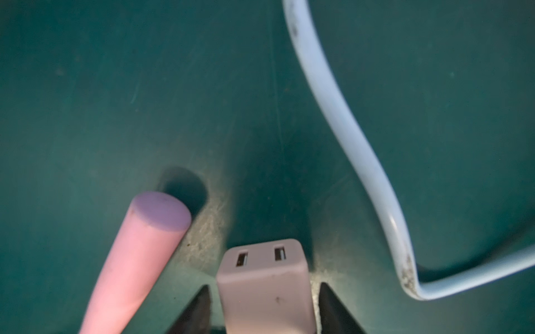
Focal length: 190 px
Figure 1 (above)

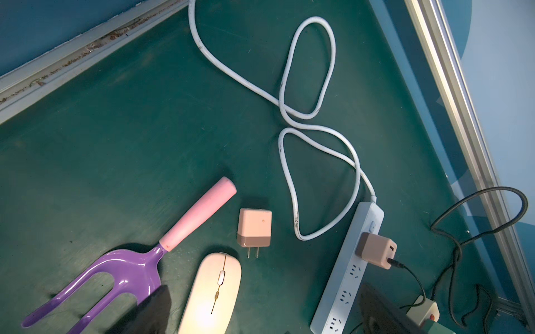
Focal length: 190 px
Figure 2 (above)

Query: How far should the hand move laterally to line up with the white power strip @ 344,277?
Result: right: 12.7 cm
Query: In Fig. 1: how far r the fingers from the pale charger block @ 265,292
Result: roughly 1.8 cm
